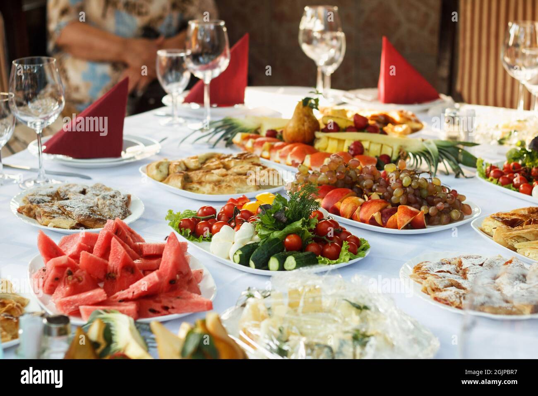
(1) I need the width of the wine glass located at column 36, row 102. No need to be exact. Use a full sentence.
Solution: For the wine glass located at column 36, row 102, the width is 0.1 meters.
(2) Figure out the length of the plastic wrap over food. No need to be exact. Use a full sentence.
Solution: The longest side of the plastic wrap over food is approximately 0.3 meters.
(3) Which has the larger depth value, the round white plate located at column 265, row 271 or the wine glass located at column 36, row 102? Use a full sentence.
Solution: Of the round white plate located at column 265, row 271 and the wine glass located at column 36, row 102, the one farther from the camera is the wine glass.
(4) Which is nearer in depth, the plate of pastry located at column 214, row 175 or the plate of watermelon located at column 118, row 275? Use a full sentence.
Solution: Measured from the camera, the closer of the plate of pastry located at column 214, row 175 and the plate of watermelon located at column 118, row 275 is the plate of watermelon.
(5) Compute the real length of the wine glass located at column 36, row 102. No need to be exact. Use a full sentence.
Solution: From one end to the other, the wine glass located at column 36, row 102 is roughly 0.2 meters.
(6) Guess the length of the round white plate located at column 265, row 271. No need to be exact. Use a full sentence.
Solution: The longest side of the round white plate located at column 265, row 271 is approximately 0.3 meters.
(7) How far away does the plastic wrap over food sit from the point where this was shot? No need to be exact. Use a full sentence.
Solution: From where the picture was taken, the plastic wrap over food is about 1.2 meters away.
(8) Length of the plate of pastry located at column 214, row 175? No need to be exact. Use a full sentence.
Solution: The longest visible dimension of the plate of pastry located at column 214, row 175 is 0.3 meters.
